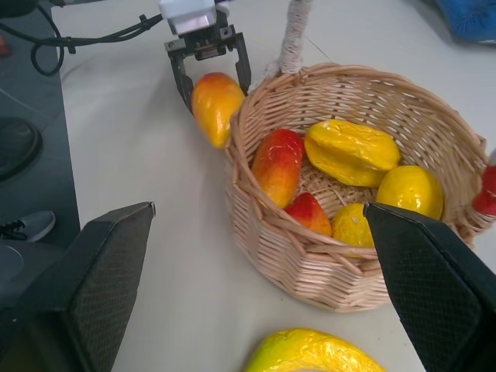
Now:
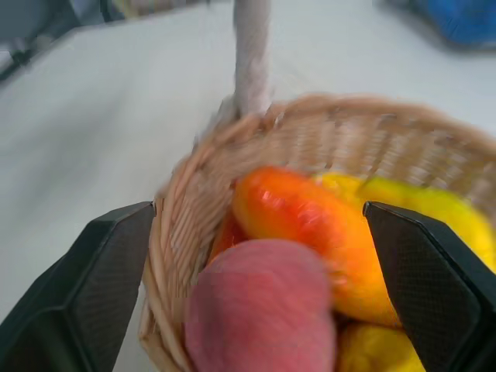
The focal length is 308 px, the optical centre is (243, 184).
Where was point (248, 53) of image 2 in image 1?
[292, 33]
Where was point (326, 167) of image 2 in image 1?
[332, 117]
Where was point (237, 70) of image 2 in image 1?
[283, 44]
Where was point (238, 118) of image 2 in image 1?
[279, 76]
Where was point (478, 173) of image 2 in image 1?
[427, 123]
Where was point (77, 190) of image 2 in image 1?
[144, 125]
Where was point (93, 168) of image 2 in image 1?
[155, 111]
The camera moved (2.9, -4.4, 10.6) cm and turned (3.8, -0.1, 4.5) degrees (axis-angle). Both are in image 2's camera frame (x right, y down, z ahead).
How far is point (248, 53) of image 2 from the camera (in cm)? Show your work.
In image 1: (292, 33)
Lens distortion: small
Corrected for the turn = (292, 33) rotated by (-3.8, 0.1, -4.5) degrees = (280, 54)
Disparity in x = 280 - 248 = 32 px
Pixels from centre = 280 - 243 = 37 px
Depth = (focal length * move right - pixels from centre * move ahead) / disparity = (308 * 2.9 - 37 * 10.6) / 32 = (893.2 - 392.2) / 32 = 501 / 32 = 15.7 cm
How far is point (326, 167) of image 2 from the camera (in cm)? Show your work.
In image 1: (332, 117)
Lens distortion: small
Corrected for the turn = (332, 117) rotated by (-3.8, 0.1, -4.5) degrees = (327, 131)
Disparity in y = 131 - 167 = -36 px
Pixels from centre = 131 - 184 = -53 px
Depth = (focal length * move down - pixels from centre * move ahead) / disparity = (308 * (-4.4) - (-53) * 10.6) / (-36) = (-1355.2 - (-561.8)) / (-36) = -793.4 / (-36) = 22.0 cm
